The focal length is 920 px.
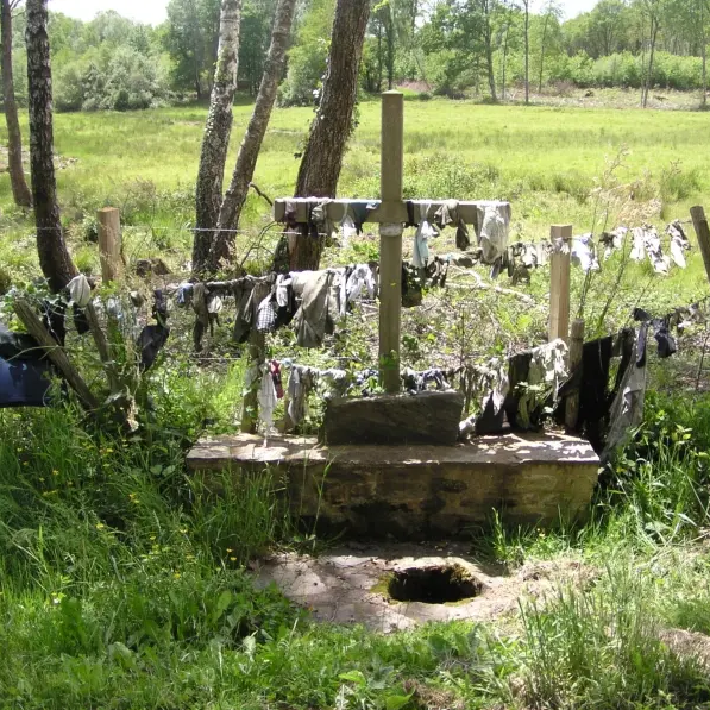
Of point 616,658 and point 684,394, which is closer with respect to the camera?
point 616,658

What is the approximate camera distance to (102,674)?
359 centimetres

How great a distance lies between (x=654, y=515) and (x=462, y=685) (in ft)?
7.12

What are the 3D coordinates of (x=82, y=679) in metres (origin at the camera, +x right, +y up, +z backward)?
(-1.05, -1.25, -3.55)

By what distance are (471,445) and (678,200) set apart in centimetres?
1424

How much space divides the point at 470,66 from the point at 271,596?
78.7 metres

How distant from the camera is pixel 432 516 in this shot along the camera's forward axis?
17.9 feet

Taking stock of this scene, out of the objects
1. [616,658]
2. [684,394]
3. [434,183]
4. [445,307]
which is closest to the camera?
[616,658]

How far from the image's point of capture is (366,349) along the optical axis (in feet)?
22.6

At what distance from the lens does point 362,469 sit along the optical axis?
5.38 meters

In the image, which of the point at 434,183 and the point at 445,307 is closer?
the point at 445,307

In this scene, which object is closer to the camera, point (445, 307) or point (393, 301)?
point (393, 301)

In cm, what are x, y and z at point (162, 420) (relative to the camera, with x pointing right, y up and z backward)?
(-122, -41, -582)

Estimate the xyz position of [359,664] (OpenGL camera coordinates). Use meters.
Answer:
(0.02, -1.25, -3.72)

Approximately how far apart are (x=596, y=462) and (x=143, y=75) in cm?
6269

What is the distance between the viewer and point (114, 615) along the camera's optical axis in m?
4.02

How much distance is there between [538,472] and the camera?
212 inches

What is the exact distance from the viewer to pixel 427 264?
18.4 ft

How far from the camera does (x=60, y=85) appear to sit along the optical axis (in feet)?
206

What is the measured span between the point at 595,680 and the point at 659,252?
329cm

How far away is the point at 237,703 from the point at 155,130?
127ft

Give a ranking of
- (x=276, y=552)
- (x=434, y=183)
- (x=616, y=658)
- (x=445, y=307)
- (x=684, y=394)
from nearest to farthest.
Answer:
(x=616, y=658), (x=276, y=552), (x=684, y=394), (x=445, y=307), (x=434, y=183)

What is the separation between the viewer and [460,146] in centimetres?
2980
